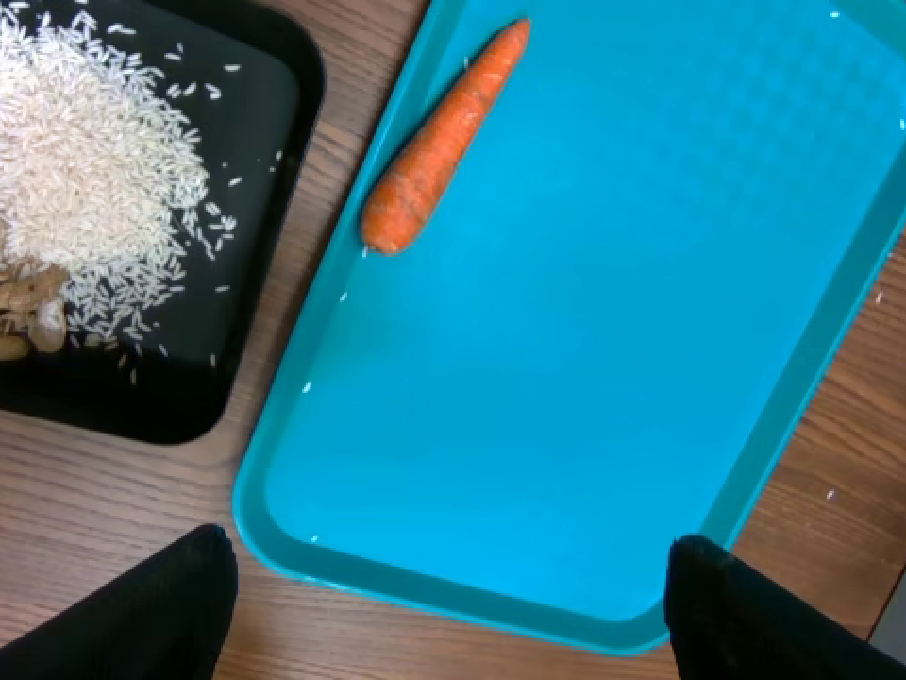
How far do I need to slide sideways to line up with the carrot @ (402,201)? 2 cm left
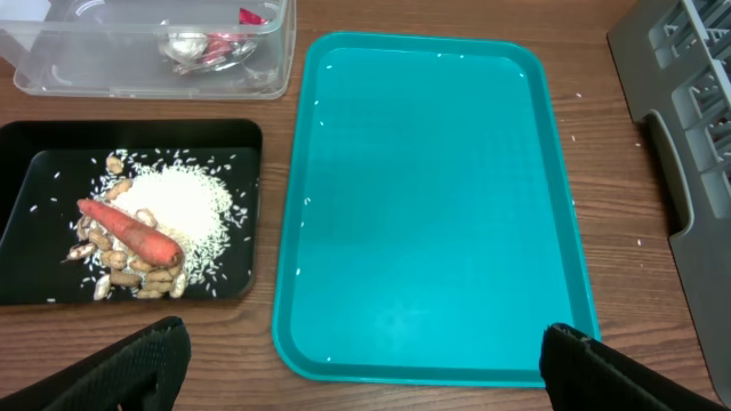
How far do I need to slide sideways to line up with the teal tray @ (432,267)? 7 cm right
